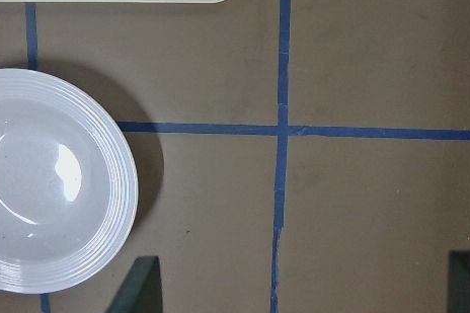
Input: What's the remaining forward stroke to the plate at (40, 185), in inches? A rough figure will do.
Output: 12 in from the fingertips.
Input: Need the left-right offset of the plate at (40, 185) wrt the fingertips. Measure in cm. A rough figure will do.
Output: My estimate is 24 cm to the left.
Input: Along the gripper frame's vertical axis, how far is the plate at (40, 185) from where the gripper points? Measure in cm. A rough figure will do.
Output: Go 6 cm down.
